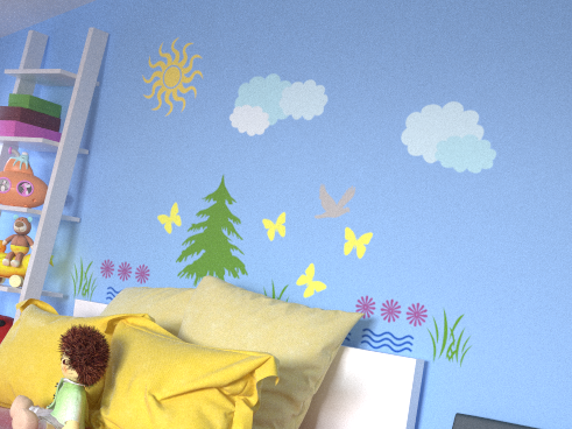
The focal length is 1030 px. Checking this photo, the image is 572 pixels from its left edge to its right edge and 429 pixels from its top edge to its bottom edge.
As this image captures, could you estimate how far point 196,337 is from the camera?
320 centimetres

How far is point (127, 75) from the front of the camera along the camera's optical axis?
414 cm

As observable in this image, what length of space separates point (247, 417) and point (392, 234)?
2.68 feet

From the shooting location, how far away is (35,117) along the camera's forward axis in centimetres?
424

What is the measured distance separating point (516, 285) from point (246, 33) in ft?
4.63

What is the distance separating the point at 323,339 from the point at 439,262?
43 cm

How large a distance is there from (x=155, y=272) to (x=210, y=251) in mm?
276

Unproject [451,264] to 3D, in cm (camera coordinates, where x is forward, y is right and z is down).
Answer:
(314, 51, 15)

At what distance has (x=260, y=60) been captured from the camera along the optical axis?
12.2 ft

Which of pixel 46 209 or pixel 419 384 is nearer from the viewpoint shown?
pixel 419 384

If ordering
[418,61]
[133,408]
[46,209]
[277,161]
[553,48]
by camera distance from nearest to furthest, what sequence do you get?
[133,408] < [553,48] < [418,61] < [277,161] < [46,209]

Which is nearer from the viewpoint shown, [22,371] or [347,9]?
[22,371]

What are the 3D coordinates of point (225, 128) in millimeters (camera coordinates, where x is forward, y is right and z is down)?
(3789, -214, -300)

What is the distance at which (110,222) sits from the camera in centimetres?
409

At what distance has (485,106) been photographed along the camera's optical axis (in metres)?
3.15

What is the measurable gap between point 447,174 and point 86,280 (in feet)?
5.36

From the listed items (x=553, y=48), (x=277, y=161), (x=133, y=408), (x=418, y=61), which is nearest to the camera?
(x=133, y=408)

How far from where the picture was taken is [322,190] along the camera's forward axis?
3483 mm

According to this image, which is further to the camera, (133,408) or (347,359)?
(347,359)

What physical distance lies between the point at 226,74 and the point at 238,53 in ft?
0.28

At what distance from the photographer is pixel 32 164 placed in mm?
4424

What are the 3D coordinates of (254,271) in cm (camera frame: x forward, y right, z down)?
(361, -11, 20)

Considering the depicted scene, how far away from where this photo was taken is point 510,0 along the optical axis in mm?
3157
